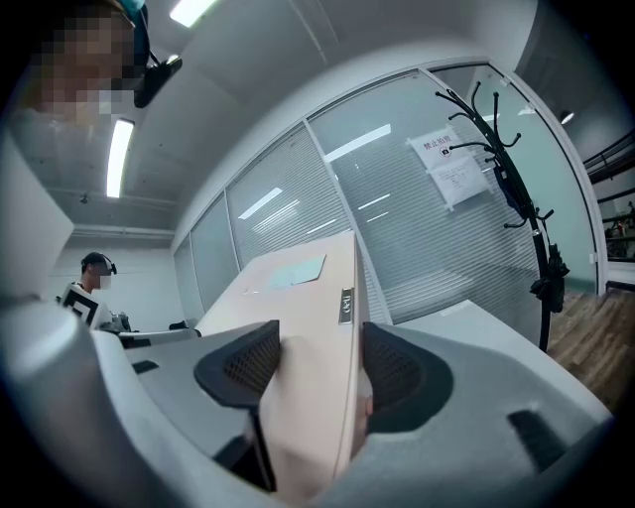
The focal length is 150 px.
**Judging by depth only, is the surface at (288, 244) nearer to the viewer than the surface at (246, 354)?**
no

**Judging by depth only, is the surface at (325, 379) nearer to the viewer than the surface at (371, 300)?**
yes

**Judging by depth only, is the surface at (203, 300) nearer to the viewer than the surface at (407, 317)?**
no

